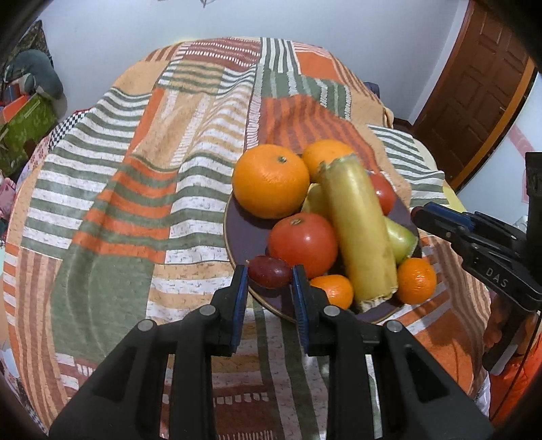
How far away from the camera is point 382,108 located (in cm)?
43.4

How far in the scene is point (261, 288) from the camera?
0.14m

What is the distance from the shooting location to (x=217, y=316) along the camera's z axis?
7.4cm

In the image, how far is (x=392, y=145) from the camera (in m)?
0.30

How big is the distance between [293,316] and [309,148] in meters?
0.15

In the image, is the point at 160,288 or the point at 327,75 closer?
the point at 160,288

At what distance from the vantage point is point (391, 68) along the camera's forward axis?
1.16 meters

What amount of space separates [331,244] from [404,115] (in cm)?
231.6

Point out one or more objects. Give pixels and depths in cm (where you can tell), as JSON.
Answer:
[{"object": "dark plate", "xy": [236, 237], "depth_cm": 16.5}, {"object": "patchwork bedspread", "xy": [135, 189], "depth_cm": 18.0}, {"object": "red grape", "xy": [270, 270], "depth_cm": 11.6}, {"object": "wooden door", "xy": [474, 84]}]

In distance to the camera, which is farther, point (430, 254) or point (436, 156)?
point (436, 156)

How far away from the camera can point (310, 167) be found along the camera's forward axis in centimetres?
19.3

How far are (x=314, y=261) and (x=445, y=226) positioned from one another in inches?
4.57

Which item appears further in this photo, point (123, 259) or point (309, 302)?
point (123, 259)

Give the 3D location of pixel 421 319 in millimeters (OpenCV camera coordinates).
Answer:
(145, 98, 146)

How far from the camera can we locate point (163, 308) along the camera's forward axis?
0.423 feet

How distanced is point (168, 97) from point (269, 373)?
39.5cm

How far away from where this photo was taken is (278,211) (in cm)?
16.5

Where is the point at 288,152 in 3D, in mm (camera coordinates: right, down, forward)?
(14, -56, 171)
